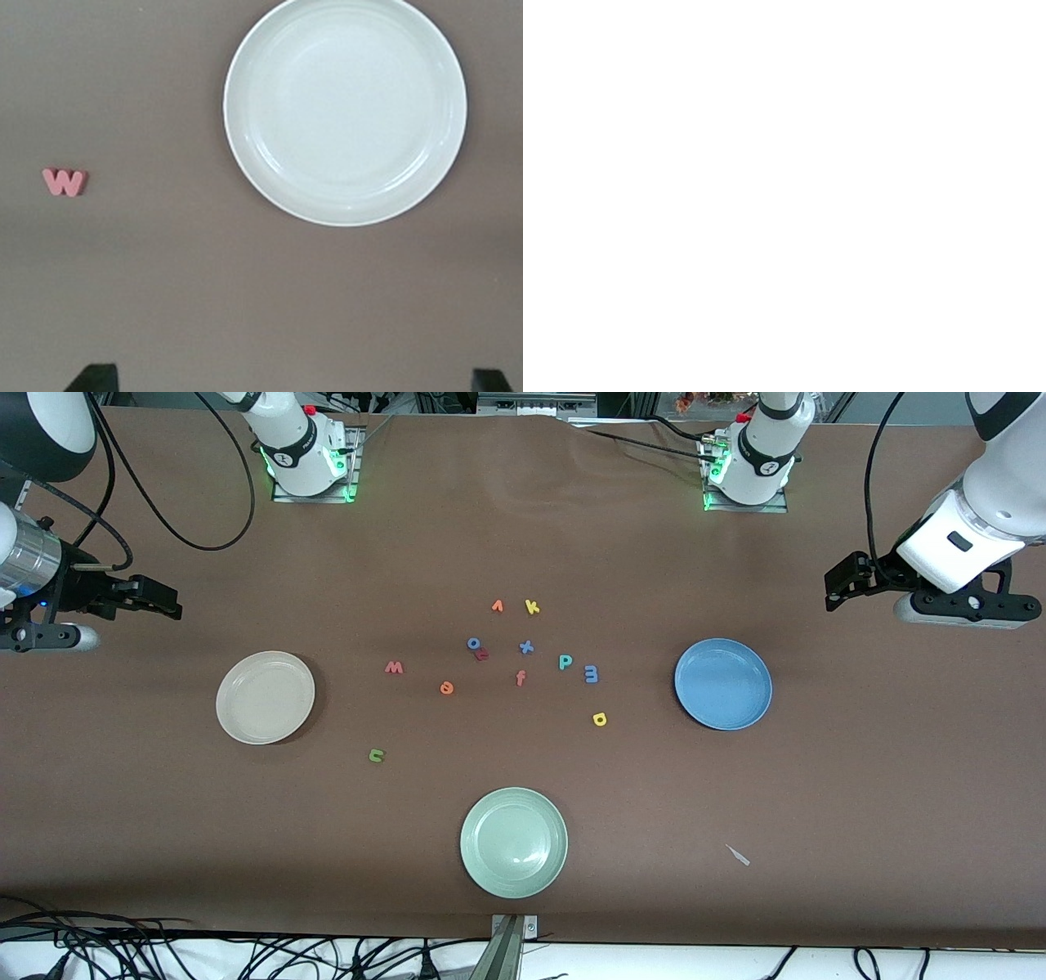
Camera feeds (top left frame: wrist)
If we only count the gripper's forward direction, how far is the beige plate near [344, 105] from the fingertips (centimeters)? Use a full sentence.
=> Measured along the approach axis, the fingertips are short of the beige plate near [344, 105] by 35.6 cm.
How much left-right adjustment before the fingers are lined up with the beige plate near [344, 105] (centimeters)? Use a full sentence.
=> The left/right displacement of the beige plate near [344, 105] relative to the tool tip is 1.8 cm right.
